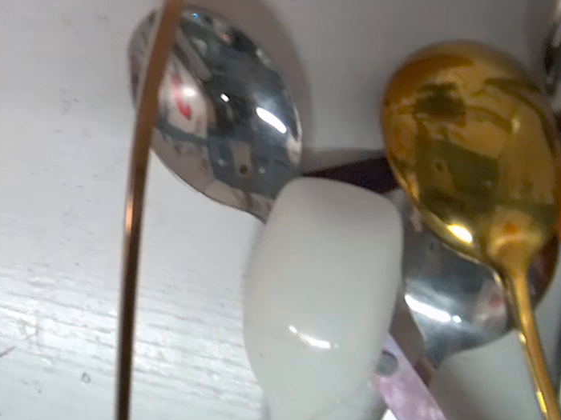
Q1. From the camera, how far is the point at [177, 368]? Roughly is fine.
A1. roughly 18 cm

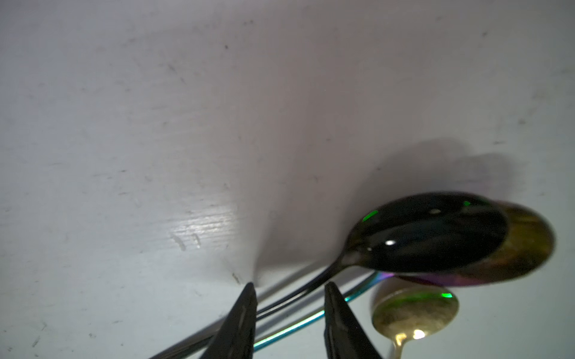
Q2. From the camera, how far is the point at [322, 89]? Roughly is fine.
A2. roughly 7 cm

